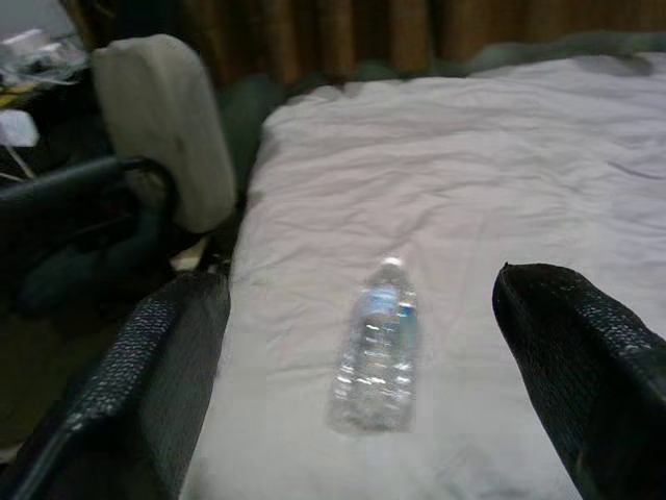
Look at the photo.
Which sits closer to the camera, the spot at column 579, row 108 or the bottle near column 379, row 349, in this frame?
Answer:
Between the spot at column 579, row 108 and the bottle near column 379, row 349, the one that comes first in depth is the bottle near column 379, row 349.
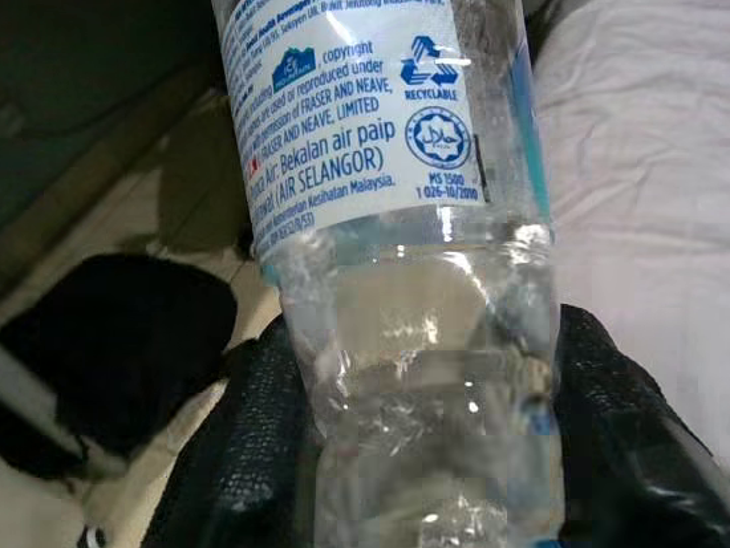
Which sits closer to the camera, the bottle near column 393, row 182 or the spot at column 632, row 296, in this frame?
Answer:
Between the bottle near column 393, row 182 and the spot at column 632, row 296, the one that comes first in depth is the bottle near column 393, row 182.
